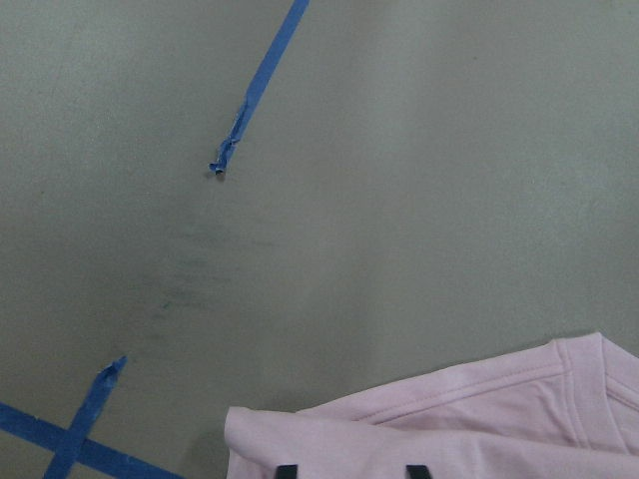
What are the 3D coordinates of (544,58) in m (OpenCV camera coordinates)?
(0.146, -0.120, 0.302)

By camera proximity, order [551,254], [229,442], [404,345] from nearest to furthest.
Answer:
[229,442] → [404,345] → [551,254]

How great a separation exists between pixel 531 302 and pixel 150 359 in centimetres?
19.2

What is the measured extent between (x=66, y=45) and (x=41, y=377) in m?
0.20

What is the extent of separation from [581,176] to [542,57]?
89 mm

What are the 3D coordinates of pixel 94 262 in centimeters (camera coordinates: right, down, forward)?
(-11.6, 1.1, 23.8)

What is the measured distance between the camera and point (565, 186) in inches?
10.46

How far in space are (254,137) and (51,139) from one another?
0.379 ft

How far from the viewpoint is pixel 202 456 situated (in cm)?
20.6

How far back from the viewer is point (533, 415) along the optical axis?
0.22 metres

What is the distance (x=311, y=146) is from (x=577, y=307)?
16.7cm

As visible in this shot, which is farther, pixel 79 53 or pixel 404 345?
pixel 79 53

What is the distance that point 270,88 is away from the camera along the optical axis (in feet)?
0.93

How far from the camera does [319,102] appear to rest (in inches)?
11.11

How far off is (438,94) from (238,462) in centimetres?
23.4

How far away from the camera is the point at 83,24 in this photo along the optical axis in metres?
0.30

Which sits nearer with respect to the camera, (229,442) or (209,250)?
(229,442)

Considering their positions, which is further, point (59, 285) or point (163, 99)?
point (163, 99)

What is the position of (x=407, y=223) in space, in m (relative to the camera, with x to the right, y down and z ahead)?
(0.048, -0.010, 0.253)

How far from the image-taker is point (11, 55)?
0.29 meters

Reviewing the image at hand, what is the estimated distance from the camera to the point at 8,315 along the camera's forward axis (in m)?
0.23

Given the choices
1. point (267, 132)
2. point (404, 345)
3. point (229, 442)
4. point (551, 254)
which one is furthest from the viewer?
point (267, 132)

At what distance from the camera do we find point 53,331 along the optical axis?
0.22 metres
